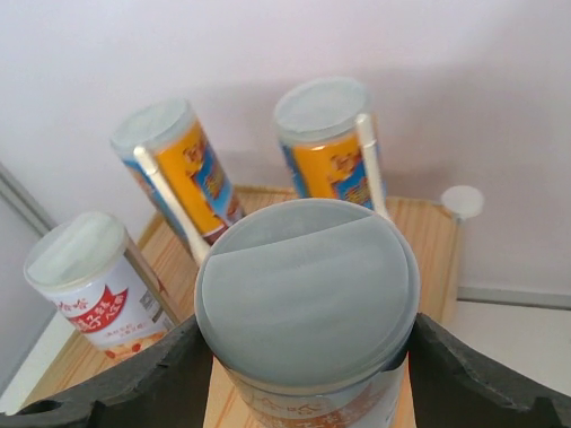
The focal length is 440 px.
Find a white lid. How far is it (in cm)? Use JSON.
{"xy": [73, 253], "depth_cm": 27.3}
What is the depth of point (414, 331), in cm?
13.8
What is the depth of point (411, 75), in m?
0.45
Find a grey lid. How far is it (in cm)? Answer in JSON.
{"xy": [307, 288], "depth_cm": 12.3}
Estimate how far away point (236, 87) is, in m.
0.51
